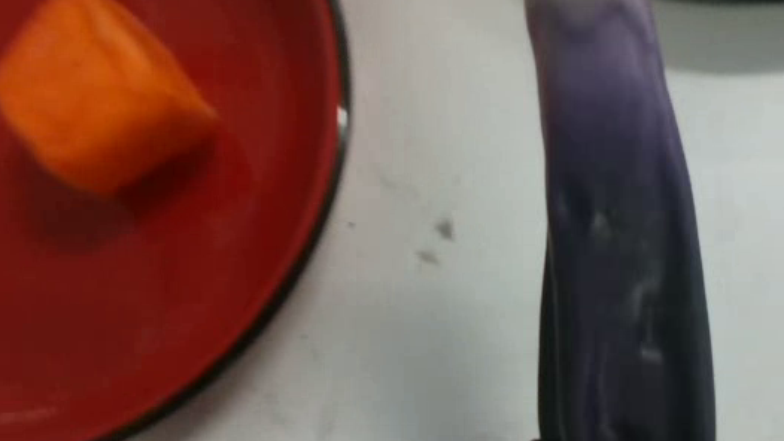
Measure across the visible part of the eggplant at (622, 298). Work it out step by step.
Actual span ≈ 2.5 cm
Endpoints: (554, 304), (704, 293)
Span in the image = √((704 - 554)² + (304 - 293)²) = 150 px
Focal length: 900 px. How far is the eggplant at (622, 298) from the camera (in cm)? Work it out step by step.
Distance from the camera = focal length · actual span / span in the image = 900 · 2.5 / 150 = 15.0 cm
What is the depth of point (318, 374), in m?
0.310
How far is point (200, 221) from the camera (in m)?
0.319
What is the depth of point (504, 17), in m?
0.328
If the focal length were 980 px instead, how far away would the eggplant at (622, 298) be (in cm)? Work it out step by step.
Distance from the camera = focal length · actual span / span in the image = 980 · 2.5 / 150 = 16.3 cm
